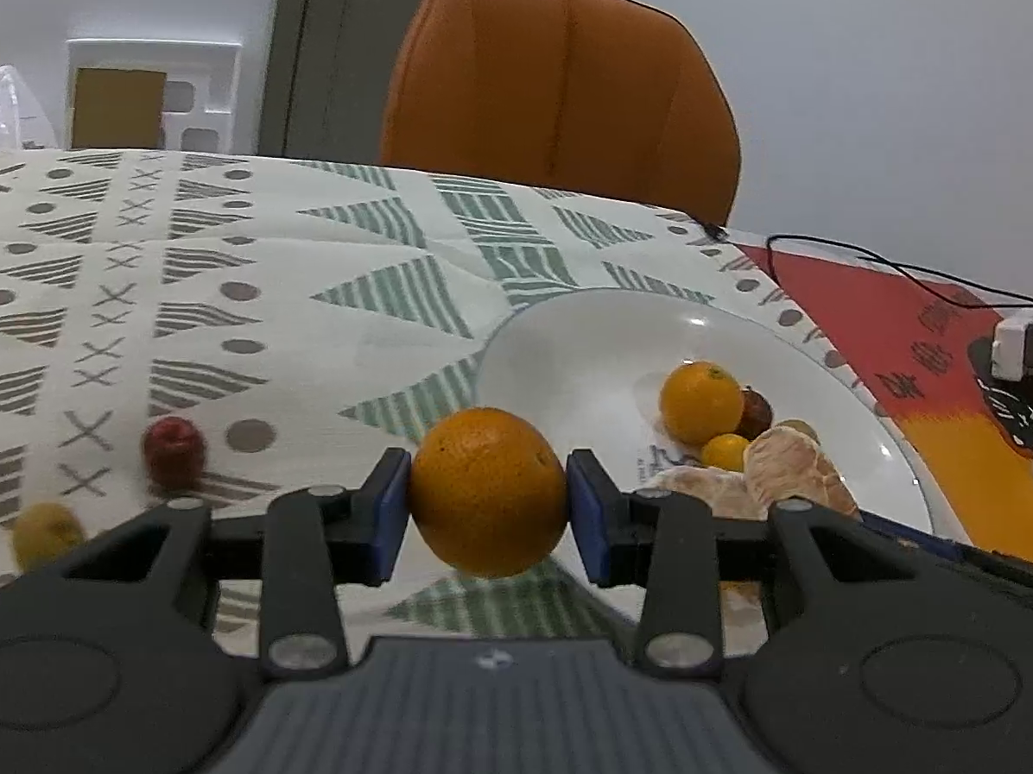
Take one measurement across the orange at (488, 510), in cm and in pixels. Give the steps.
Actual span ≈ 3.6 cm
Endpoints: (488, 407), (488, 577)
Span in pixels = 577 - 407 = 170 px
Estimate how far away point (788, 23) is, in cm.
105.9
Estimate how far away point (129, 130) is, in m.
1.389
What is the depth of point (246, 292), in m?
0.297
